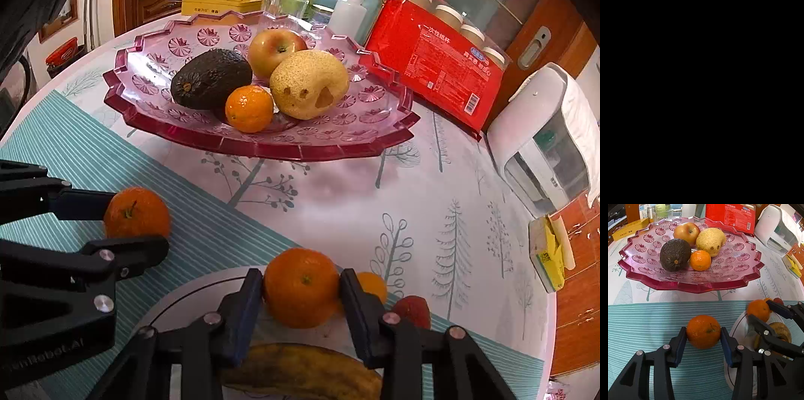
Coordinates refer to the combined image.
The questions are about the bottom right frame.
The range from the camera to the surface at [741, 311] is 164 millimeters.
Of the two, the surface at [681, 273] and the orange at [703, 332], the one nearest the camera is the orange at [703, 332].
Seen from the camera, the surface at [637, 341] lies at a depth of 106 millimeters.
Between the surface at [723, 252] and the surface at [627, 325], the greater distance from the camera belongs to the surface at [723, 252].
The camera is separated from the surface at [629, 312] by 120 millimeters.
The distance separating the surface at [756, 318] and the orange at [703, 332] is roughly 85 millimeters.
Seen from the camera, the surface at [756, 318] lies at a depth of 126 millimeters.
